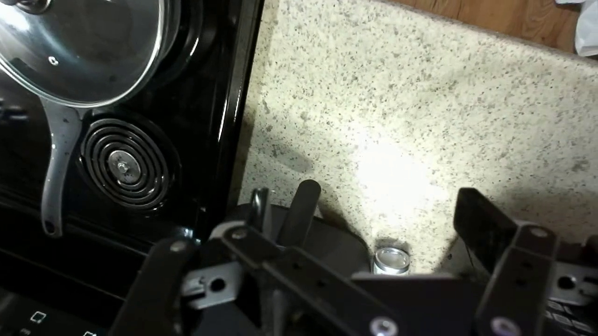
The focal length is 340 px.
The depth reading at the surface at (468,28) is 15.2 inches.
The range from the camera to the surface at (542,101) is 15.4 inches.
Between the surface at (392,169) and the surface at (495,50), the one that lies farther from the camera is the surface at (392,169).
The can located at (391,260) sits 20.8 inches from the camera.
